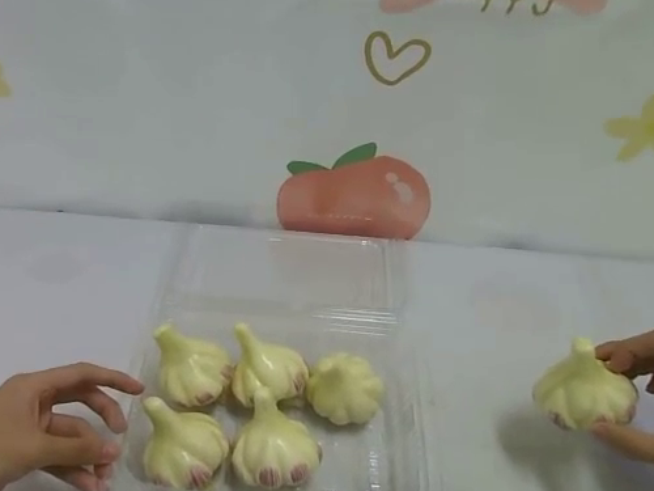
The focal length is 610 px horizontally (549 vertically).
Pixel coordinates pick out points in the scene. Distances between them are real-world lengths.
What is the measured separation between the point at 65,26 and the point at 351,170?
0.294 metres

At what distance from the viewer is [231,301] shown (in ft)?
1.892

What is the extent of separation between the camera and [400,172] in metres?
0.607

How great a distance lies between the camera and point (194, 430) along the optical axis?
415 millimetres

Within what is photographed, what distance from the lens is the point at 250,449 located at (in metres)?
0.416

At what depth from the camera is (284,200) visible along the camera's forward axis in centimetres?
63.3

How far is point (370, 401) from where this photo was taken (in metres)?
0.469

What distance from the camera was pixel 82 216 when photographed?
635 millimetres

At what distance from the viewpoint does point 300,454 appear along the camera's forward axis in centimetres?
41.6

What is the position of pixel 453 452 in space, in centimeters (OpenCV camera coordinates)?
(9.6, 17.8, 48.6)

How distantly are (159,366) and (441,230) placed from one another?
33.1 cm

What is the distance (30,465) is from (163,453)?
89 mm

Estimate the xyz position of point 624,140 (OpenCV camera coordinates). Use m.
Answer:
(0.259, -0.102, 0.575)

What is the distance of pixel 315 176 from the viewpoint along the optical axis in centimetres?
61.3

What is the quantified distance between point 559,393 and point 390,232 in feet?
0.871

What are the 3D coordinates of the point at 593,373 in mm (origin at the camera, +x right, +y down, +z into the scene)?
(175, 95, 428)

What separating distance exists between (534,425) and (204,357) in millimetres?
274
